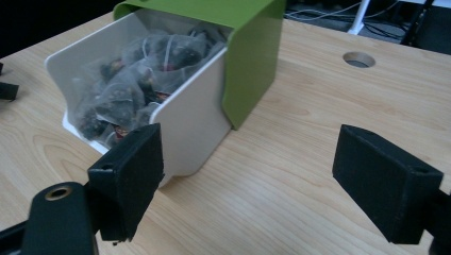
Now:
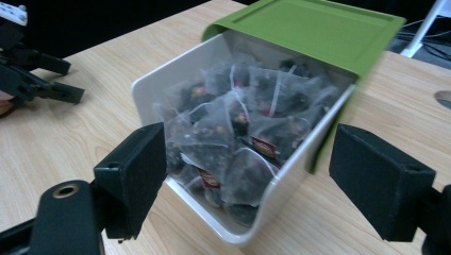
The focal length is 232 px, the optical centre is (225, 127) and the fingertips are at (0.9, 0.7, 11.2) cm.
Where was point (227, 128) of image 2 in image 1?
[134, 87]
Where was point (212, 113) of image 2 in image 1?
[122, 78]
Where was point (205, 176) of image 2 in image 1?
[119, 131]
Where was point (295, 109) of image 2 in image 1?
[189, 64]
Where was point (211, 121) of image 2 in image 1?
[121, 84]
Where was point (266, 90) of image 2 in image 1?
[162, 50]
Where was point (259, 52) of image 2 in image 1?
[173, 27]
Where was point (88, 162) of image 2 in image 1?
[26, 149]
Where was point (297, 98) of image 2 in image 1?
[187, 53]
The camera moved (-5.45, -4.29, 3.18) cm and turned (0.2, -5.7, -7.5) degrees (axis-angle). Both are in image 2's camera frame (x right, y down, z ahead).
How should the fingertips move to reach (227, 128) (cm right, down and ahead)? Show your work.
In image 1: (134, 87)
Lens distortion: small
Without the rotation = (134, 87) rotated by (-0.2, 5.7, 7.5) degrees = (165, 79)
Disparity in x = 165 - 227 = -62 px
Pixels from centre = 165 - 225 = -60 px
Depth = (focal length · move right - pixels from centre · move ahead) / disparity = (232 · (-5.45) - (-60) · 3.18) / (-62) = (-1264.4 - (-190.8)) / (-62) = -1073.6 / (-62) = 17.3 cm
Right of the camera = (x - centre x) · depth / focal length = (227 - 225) · 17.3 / 232 = 0.1 cm
Down from the camera = (y - centre y) · depth / focal length = (128 - 127) · 17.3 / 232 = 0.1 cm
From the fingertips = (right, down, depth) - fingertips = (0.1, 0.1, 17.3) - (0.9, 0.7, 11.2) = (-0.8, -0.6, 6.1) cm
Between the fingers? no
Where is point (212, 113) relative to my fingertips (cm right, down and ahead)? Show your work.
In image 1: (122, 78)
Lens distortion: small
Without the rotation = (122, 78) rotated by (-0.2, 5.7, 7.5) degrees = (155, 70)
Disparity in x = 155 - 212 = -57 px
Pixels from centre = 155 - 225 = -70 px
Depth = (focal length · move right - pixels from centre · move ahead) / disparity = (232 · (-5.45) - (-70) · 3.18) / (-57) = (-1264.4 - (-222.6)) / (-57) = -1041.8 / (-57) = 18.3 cm
Right of the camera = (x - centre x) · depth / focal length = (212 - 225) · 18.3 / 232 = -1.0 cm
Down from the camera = (y - centre y) · depth / focal length = (113 - 127) · 18.3 / 232 = -1.1 cm
From the fingertips = (right, down, depth) - fingertips = (-1.0, -1.1, 18.3) - (0.9, 0.7, 11.2) = (-1.9, -1.8, 7.1) cm
Between the fingers? no
